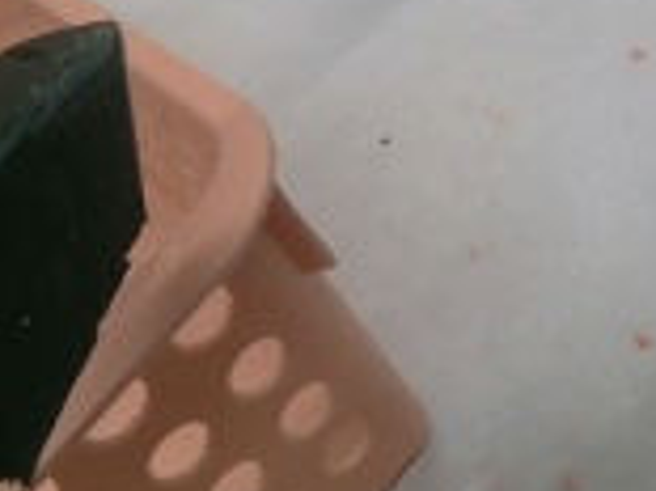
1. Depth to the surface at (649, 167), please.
186 millimetres, roughly.
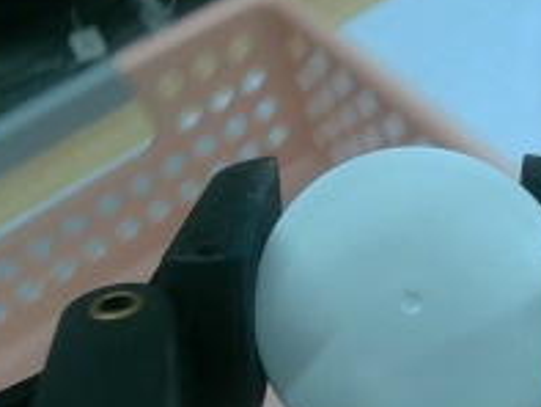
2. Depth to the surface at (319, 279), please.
84 millimetres, roughly.
